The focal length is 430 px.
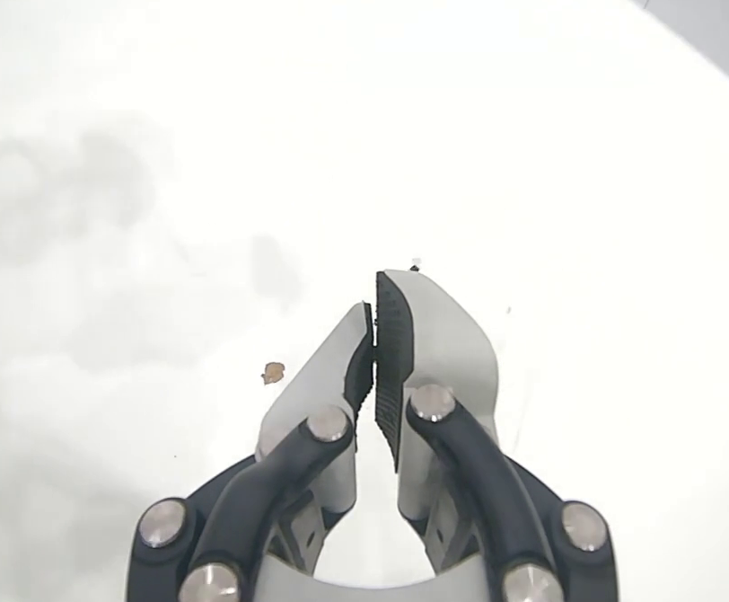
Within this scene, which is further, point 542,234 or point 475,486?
point 542,234

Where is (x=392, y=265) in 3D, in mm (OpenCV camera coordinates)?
(16, -20, 264)

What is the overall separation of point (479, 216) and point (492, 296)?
51 millimetres

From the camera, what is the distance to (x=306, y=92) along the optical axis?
266 mm

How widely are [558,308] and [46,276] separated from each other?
11.76 inches

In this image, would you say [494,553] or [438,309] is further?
[438,309]

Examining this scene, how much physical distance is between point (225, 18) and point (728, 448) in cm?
43.2

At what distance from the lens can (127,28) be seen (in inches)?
10.19

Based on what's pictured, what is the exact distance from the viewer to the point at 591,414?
0.269m

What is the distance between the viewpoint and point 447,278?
26.7 centimetres

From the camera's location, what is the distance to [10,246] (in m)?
0.244

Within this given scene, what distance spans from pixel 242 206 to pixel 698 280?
305 millimetres

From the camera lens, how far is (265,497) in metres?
0.071

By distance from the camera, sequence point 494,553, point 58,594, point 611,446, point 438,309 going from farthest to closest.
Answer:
point 611,446
point 58,594
point 438,309
point 494,553

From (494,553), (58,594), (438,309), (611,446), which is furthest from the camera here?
(611,446)

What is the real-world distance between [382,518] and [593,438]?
0.139 metres

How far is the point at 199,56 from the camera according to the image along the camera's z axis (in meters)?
0.262

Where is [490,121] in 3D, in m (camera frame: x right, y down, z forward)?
(0.082, -0.116, 0.276)

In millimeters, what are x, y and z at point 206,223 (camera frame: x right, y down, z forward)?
(-92, -43, 256)

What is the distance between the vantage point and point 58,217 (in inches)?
9.77

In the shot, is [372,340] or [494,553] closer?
[494,553]

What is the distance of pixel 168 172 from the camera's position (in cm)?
25.6

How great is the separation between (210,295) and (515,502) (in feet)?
0.717
